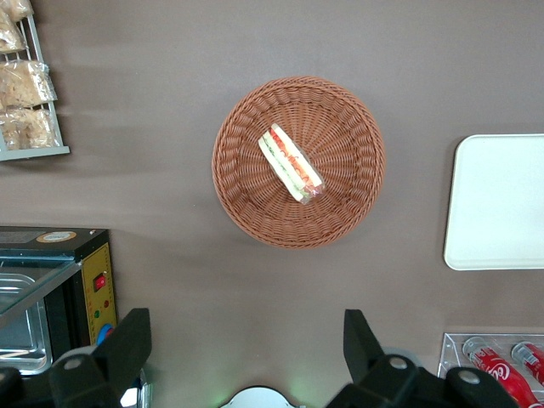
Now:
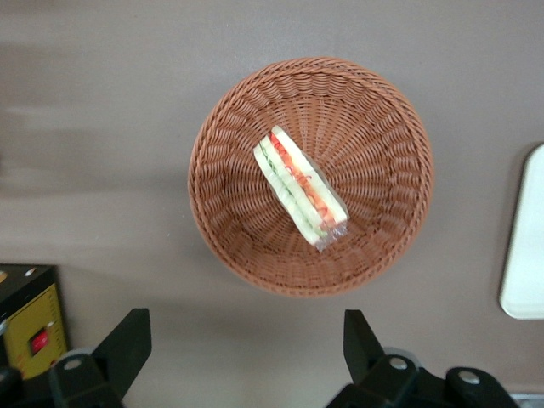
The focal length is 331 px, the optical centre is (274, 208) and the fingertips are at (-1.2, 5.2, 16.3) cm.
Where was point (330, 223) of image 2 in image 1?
[310, 186]
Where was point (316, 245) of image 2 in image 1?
[301, 201]
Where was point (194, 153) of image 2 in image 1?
[216, 142]
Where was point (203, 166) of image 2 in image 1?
[222, 151]
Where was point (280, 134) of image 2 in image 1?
[277, 129]
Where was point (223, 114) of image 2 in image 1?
[238, 115]
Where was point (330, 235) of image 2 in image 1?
[310, 194]
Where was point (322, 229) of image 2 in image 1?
[305, 190]
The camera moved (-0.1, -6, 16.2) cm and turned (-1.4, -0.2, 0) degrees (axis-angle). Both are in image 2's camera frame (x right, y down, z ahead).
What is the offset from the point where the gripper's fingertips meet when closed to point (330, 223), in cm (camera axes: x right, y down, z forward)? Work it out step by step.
Match in image 1: (310, 186)
Lens distortion: small
With the camera's turn undone = (310, 186) rotated by (1.4, 0.2, 0) degrees = (311, 178)
Shift in y = 178 − 223 = -45 px
Pixels from centre = 178 − 208 = -30 px
Depth = (focal length × move down − pixels from centre × move ahead) ÷ shift = (331 × (-6) − (-30) × 16.2) ÷ (-45) = (-1986 − (-486)) ÷ (-45) = -1500 ÷ (-45) = 33.3 cm
Right of the camera = (x − centre x) × depth ÷ focal length = (330 − 274) × 33.3 ÷ 331 = 5.6 cm
Down from the camera = (y − centre y) × depth ÷ focal length = (223 − 208) × 33.3 ÷ 331 = 1.5 cm
Offset = (right, down, depth) − fingertips = (5.6, 1.5, 33.3) − (-1.2, 5.2, 16.3) = (6.8, -3.7, 17.0) cm
If I closed now, would that point be between the fingertips? no
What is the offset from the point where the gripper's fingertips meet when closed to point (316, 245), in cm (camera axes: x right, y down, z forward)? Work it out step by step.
Match in image 1: (301, 201)
Lens distortion: small
With the camera's turn undone = (301, 201) rotated by (1.4, 0.2, 0) degrees = (302, 193)
Shift in y = 193 − 245 = -52 px
Pixels from centre = 193 − 208 = -15 px
Depth = (focal length × move down − pixels from centre × move ahead) ÷ shift = (331 × (-6) − (-15) × 16.2) ÷ (-52) = (-1986 − (-243)) ÷ (-52) = -1743 ÷ (-52) = 33.5 cm
Right of the camera = (x − centre x) × depth ÷ focal length = (316 − 274) × 33.5 ÷ 331 = 4.3 cm
Down from the camera = (y − centre y) × depth ÷ focal length = (245 − 208) × 33.5 ÷ 331 = 3.7 cm
Offset = (right, down, depth) − fingertips = (4.3, 3.7, 33.5) − (-1.2, 5.2, 16.3) = (5.5, -1.5, 17.2) cm
If I closed now, would that point be between the fingertips? no
